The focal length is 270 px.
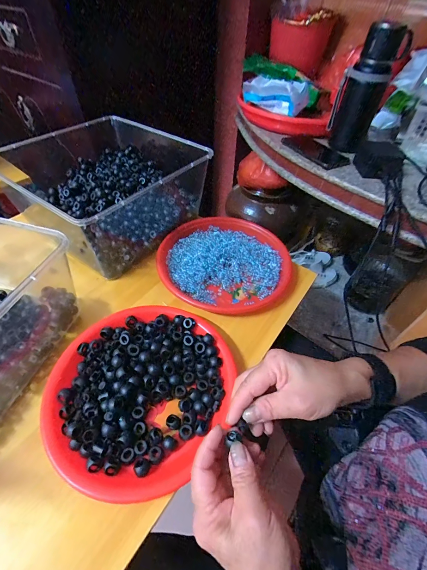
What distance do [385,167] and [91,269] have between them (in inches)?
24.84

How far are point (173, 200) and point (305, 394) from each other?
0.444m

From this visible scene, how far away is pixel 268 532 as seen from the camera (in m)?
0.201

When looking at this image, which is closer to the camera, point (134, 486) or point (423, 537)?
point (423, 537)

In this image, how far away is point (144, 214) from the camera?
0.515 m

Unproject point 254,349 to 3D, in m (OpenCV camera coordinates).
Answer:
(0.063, 0.097, 0.406)

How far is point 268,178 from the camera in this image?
3.052 feet

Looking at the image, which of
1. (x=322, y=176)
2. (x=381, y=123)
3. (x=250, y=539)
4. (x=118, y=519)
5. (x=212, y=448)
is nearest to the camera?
(x=250, y=539)

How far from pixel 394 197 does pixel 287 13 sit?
0.711 m

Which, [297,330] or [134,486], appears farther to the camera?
[297,330]

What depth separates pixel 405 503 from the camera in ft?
0.612

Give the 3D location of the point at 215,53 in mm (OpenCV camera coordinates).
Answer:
(6, -675, 786)

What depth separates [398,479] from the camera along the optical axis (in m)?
0.198

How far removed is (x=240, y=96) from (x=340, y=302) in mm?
768

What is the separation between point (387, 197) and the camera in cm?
54.0

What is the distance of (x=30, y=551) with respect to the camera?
256 mm

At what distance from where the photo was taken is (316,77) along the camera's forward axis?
107.9 centimetres

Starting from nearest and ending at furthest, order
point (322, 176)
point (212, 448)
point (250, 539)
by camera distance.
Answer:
point (250, 539) → point (212, 448) → point (322, 176)

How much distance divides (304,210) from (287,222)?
0.289 ft

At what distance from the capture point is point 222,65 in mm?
823

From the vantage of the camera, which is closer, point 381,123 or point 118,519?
point 118,519

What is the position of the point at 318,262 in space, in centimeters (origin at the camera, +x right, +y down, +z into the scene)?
(42.0, -9.0, 107.9)

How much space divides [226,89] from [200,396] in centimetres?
98.9
